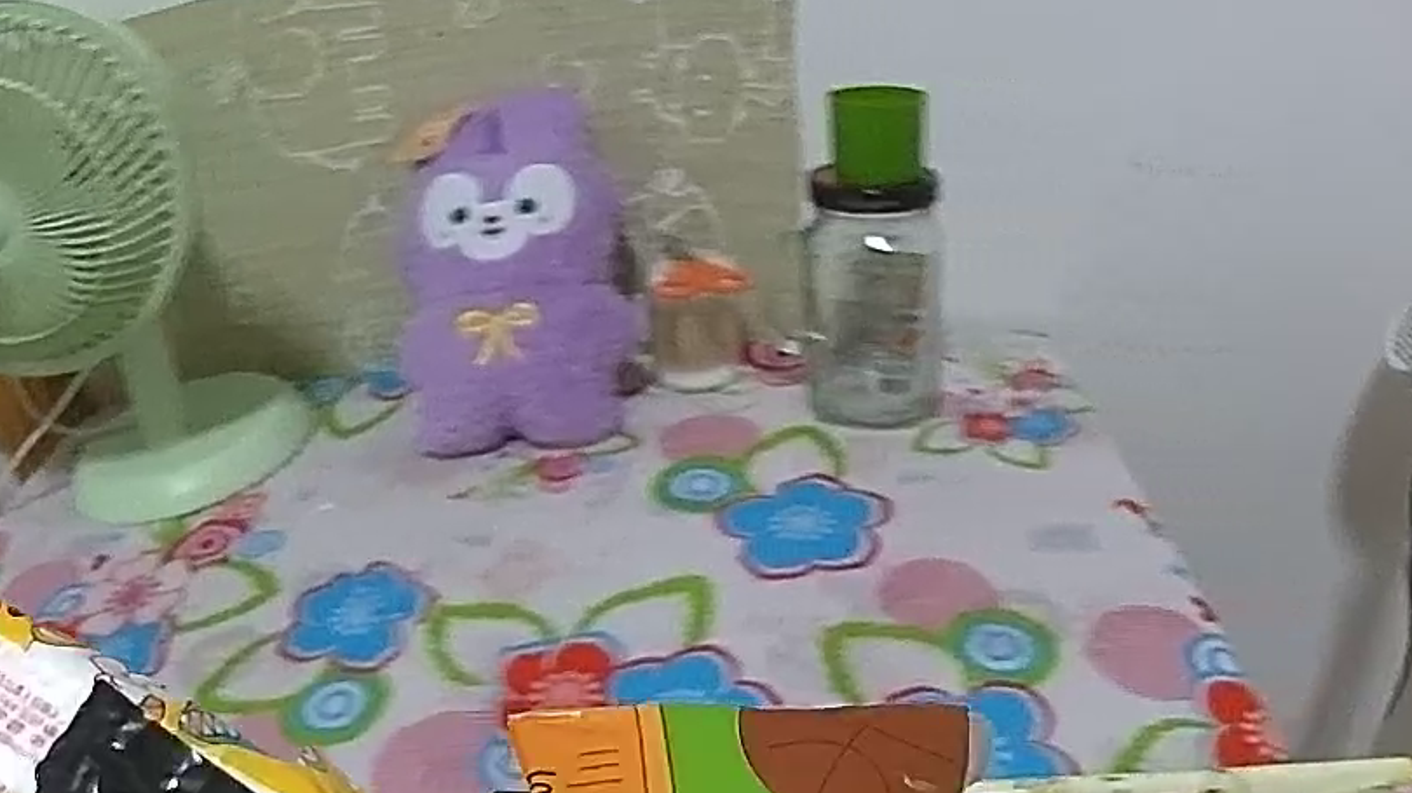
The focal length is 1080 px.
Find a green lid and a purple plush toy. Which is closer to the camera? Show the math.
Green lid: pixel (879, 135), depth ≈ 51.9 cm
Purple plush toy: pixel (516, 284), depth ≈ 57.5 cm
Comparison: 51.9 < 57.5
Answer: green lid
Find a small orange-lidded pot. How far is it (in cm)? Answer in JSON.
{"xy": [699, 319], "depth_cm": 63.1}
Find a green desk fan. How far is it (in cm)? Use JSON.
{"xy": [20, 232], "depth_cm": 42.7}
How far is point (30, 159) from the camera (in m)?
0.41
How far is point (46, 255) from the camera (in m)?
0.44
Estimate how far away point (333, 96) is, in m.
0.62
